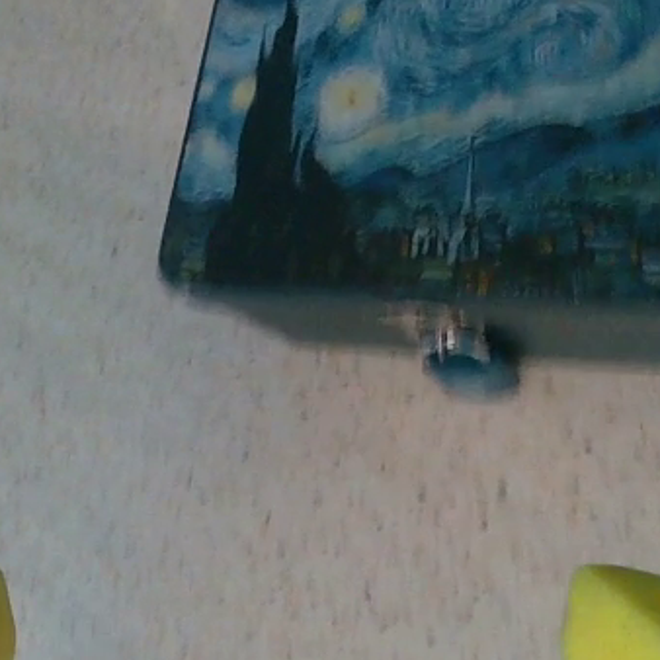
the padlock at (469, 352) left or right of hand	Right
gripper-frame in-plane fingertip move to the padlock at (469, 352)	0.055 m right / 0.036 m down
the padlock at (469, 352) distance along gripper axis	0.130 m
